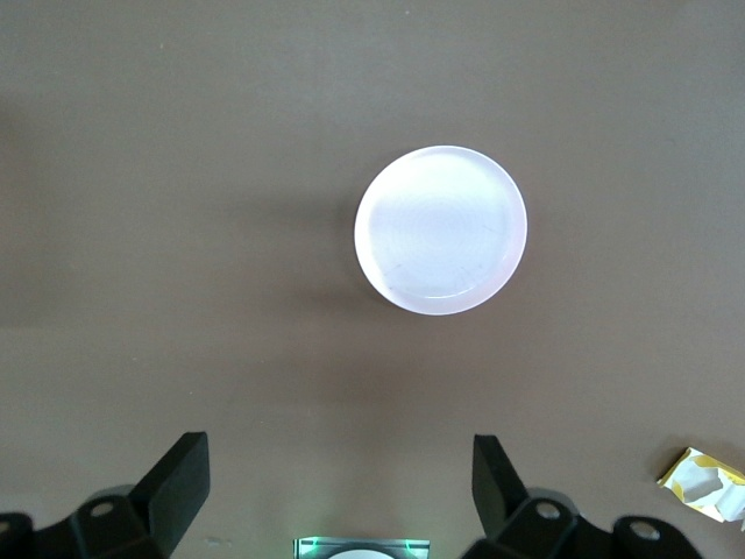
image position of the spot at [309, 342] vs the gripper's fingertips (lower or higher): Higher.
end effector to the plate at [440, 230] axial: 343 mm.
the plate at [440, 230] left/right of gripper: Right.
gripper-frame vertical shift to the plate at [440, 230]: 77 mm up.
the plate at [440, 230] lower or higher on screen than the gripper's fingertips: Higher.
